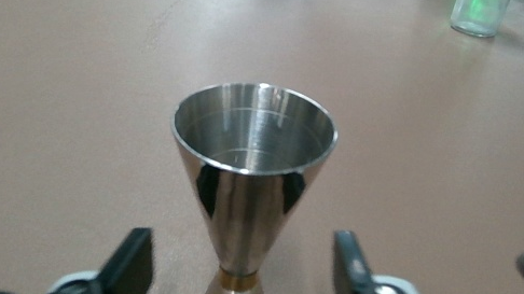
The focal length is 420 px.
Gripper-to-metal cup @ (257, 141) alignment offset, please. Use a full sentence.
Answer: To face the metal cup @ (257, 141) head-on, the hand should translate 0.6 centimetres right and 5.1 centimetres up.
Report the depth value at the metal cup @ (257, 141). Use a full sentence.
Answer: The distance from the camera to the metal cup @ (257, 141) is 14.2 centimetres.
